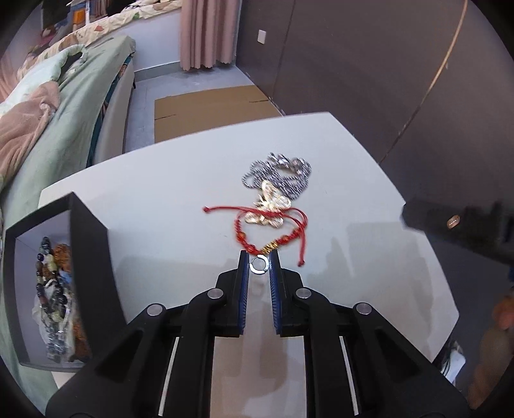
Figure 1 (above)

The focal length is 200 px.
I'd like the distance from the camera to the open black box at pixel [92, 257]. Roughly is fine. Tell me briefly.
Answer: 10 cm from the camera.
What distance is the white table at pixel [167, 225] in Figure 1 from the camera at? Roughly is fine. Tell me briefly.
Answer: Depth: 16 cm.
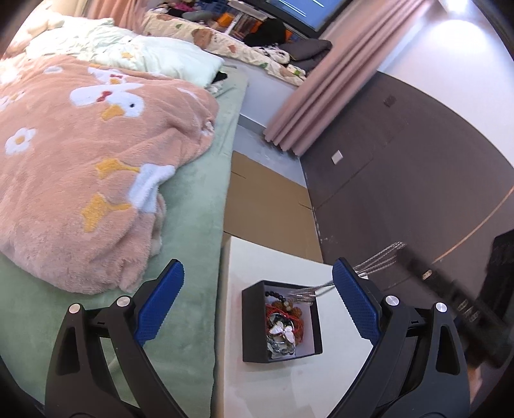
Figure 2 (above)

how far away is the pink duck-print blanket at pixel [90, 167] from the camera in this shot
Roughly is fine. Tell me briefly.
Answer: Around 18 cm.
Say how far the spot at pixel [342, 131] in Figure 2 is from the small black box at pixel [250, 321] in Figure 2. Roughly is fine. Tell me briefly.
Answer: approx 160 cm
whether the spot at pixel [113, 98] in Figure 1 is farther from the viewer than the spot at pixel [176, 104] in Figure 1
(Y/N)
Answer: N.
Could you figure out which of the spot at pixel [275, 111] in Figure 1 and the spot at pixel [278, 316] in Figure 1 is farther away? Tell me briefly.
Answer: The spot at pixel [275, 111] in Figure 1 is further away.
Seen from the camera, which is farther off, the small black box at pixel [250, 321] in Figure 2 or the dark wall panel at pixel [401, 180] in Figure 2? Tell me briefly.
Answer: Farther: the dark wall panel
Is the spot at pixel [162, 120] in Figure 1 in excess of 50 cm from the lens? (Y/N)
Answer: Y.
